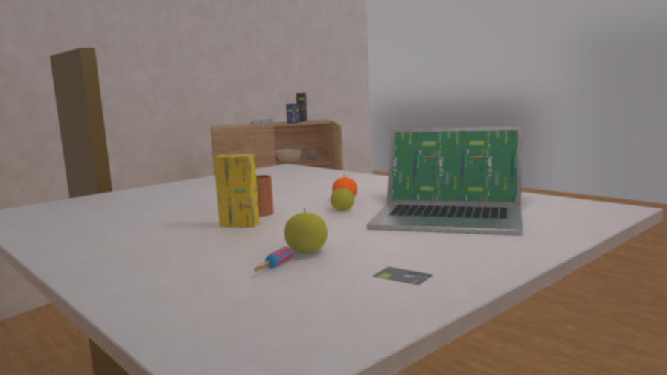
How much distance separates the camera from the card at (x=403, y=275) (metres)?
0.89 m.
What depth does the camera see the laptop at (x=454, y=181) at (metres)?
1.34 m.
I need the actual distance from the box at (x=237, y=190) to the laptop at (x=454, y=181), not the on-screen one. Use metres.
0.53 m.
How much farther away does the box at (x=237, y=190) sit than the screwdriver at (x=276, y=258) (metres)?
0.29 m.
depth of the surface at (x=251, y=206)
Use metres.
1.24 m.
Between the surface at (x=601, y=372) and the surface at (x=362, y=211), which is further from where the shot was taken?
The surface at (x=601, y=372).
